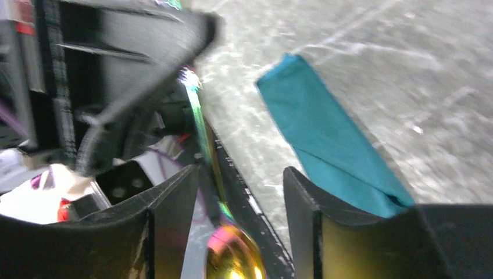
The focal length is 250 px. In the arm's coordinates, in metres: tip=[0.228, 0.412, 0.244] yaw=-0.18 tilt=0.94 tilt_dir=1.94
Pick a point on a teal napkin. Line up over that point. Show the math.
Teal napkin: at (346, 168)
Going straight down, the gripper lands at: (342, 139)
Error right in the picture ≈ 0.007 m
Error up in the picture ≈ -0.036 m
Picture right, in the arm's axes = (cos(yaw), sin(yaw)) = (cos(-0.18), sin(-0.18)) = (0.984, -0.179)
Picture up, in the arm's axes = (-sin(yaw), cos(yaw)) = (0.179, 0.984)
Move = error right · picture right + error up · picture up = 0.007 · (0.984, -0.179) + (-0.036) · (0.179, 0.984) = (0.000, -0.037) m
New position = tip + move = (0.228, 0.412) + (0.000, -0.037) = (0.228, 0.375) m
Distance to move = √(0.000² + (-0.037)²) = 0.037 m
Lined up before the move (within 0.02 m)? 0.037 ≥ 0.02, so no
